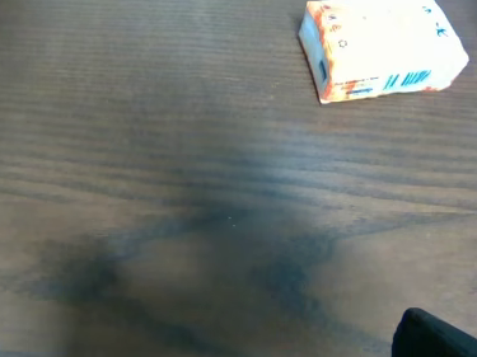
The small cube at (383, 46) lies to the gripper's right.
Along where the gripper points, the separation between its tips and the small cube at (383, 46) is 14.7 cm.
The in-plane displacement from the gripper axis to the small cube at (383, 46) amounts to 9.7 cm to the right and 4.4 cm up.
